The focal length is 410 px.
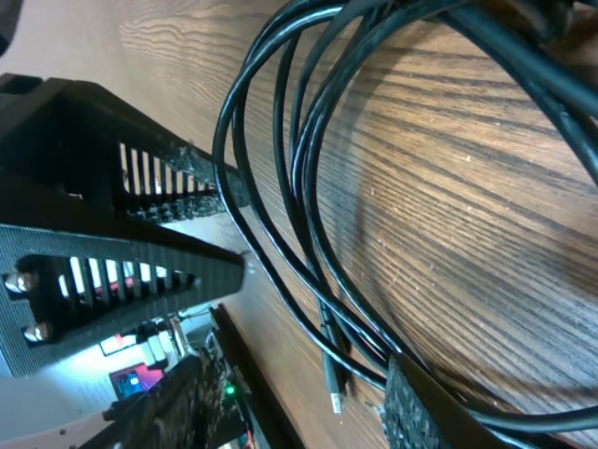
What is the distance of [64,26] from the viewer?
2.353 ft

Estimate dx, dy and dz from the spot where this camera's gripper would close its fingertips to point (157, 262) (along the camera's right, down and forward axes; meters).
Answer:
(-0.044, -0.023, 0.026)

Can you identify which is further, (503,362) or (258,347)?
(258,347)

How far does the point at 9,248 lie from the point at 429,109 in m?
0.12

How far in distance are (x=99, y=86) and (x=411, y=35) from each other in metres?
0.12

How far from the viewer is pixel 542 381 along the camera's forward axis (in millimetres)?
104

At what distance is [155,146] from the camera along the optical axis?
0.524ft

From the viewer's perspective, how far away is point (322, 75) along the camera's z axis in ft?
0.51

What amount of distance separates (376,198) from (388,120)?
3.1cm

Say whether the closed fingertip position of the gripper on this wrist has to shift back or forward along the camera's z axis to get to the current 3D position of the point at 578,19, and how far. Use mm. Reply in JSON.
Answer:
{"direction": "back", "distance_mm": 22}

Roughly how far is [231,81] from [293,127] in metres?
0.11

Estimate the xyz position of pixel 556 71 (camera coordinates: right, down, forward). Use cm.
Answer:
(4.7, -2.8, 7.2)

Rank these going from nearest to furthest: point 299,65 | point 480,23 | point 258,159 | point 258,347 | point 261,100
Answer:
point 480,23
point 299,65
point 261,100
point 258,159
point 258,347

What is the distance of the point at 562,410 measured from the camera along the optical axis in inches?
3.98

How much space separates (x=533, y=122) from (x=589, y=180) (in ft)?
0.05

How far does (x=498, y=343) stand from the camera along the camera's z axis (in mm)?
114

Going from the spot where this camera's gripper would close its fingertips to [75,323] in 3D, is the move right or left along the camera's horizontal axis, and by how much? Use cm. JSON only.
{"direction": "left", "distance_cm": 7.2}

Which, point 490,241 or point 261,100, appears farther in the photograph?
point 261,100

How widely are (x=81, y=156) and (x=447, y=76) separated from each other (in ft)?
0.46

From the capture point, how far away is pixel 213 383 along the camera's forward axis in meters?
0.09

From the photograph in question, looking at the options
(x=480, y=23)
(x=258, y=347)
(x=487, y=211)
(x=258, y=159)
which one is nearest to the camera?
(x=480, y=23)

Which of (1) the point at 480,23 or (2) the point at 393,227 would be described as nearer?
(1) the point at 480,23

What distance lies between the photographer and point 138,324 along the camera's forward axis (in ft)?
0.44

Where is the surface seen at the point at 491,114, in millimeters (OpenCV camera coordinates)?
(46, -26, 95)

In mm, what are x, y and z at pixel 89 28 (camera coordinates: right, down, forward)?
(-381, -357, 733)

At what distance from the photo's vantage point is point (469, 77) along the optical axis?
0.321 feet

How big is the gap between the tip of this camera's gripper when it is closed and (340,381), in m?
0.14
